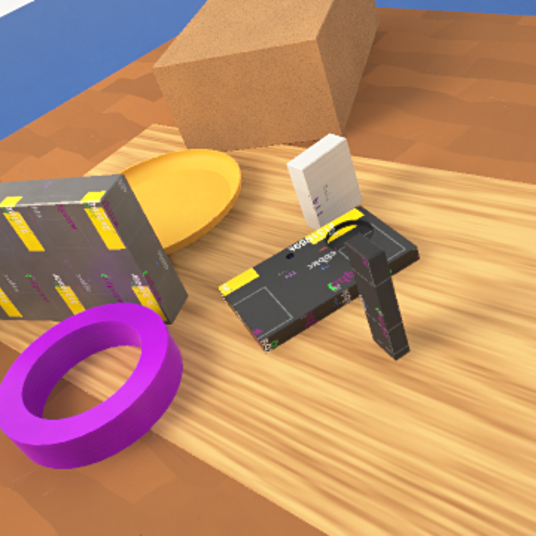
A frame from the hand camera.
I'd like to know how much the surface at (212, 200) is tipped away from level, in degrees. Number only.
0
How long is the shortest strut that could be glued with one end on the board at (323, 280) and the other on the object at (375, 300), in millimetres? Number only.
38
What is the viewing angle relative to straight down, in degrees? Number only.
53
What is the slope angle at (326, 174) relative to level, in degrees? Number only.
90
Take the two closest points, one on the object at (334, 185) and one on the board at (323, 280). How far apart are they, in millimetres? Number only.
7
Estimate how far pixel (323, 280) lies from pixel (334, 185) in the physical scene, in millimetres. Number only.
82
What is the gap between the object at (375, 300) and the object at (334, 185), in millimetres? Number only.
115
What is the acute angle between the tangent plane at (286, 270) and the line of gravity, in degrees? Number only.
90
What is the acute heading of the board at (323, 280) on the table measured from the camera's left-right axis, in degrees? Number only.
27
